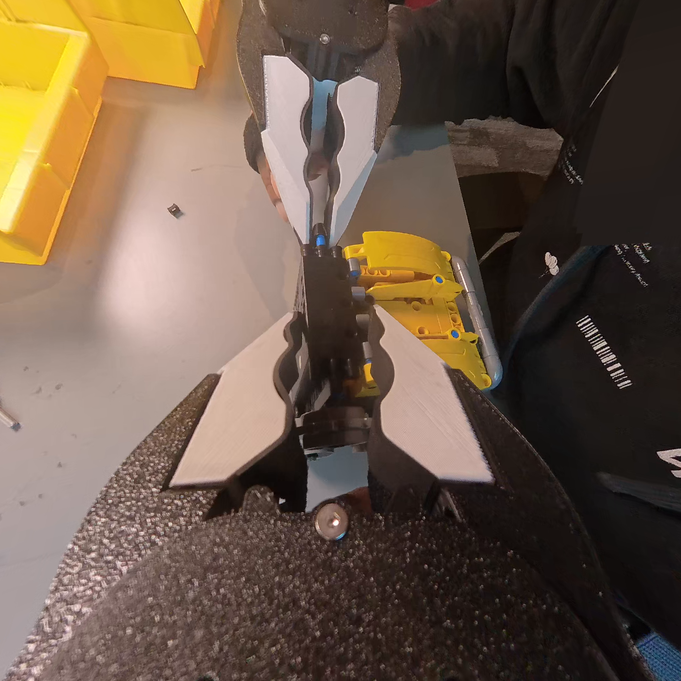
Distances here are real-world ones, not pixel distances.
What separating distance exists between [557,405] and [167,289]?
0.324 m

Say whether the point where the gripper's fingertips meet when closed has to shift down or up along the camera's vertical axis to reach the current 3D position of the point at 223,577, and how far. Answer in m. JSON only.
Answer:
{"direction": "down", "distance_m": 0.052}

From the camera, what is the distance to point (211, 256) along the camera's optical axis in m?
0.255

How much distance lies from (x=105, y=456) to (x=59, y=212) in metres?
0.206

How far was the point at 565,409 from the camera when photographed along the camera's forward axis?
211 mm

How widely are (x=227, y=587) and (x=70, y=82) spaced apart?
355 millimetres

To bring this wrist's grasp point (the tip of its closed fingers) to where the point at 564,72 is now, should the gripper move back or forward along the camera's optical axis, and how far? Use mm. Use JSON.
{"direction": "forward", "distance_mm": 88}

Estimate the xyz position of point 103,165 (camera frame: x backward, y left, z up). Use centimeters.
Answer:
(-26.4, 22.0, 16.2)

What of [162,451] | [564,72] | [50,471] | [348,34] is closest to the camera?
[162,451]

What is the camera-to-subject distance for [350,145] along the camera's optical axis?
0.524 ft

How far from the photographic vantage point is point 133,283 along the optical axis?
237mm

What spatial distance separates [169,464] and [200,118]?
0.363 metres

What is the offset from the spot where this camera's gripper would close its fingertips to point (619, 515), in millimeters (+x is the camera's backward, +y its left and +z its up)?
(-30, -178, -126)

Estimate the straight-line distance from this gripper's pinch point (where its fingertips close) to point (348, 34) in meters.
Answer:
0.154

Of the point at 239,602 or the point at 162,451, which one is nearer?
the point at 239,602

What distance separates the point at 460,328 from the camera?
0.538 ft

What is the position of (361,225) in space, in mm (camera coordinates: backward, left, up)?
(-288, -21, 117)

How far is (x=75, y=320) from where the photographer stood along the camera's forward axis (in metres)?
0.222

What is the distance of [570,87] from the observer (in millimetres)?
240

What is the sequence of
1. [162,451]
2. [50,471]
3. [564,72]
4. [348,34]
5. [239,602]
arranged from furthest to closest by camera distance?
1. [564,72]
2. [50,471]
3. [348,34]
4. [162,451]
5. [239,602]

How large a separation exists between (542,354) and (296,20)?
0.270 metres

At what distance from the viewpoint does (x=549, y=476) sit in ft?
0.211

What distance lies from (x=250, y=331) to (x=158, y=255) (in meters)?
0.105

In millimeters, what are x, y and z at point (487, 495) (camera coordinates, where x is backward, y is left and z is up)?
(-60, -31, -33)

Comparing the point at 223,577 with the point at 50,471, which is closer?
the point at 223,577

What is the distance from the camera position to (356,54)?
161 mm

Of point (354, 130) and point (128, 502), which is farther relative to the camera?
point (354, 130)
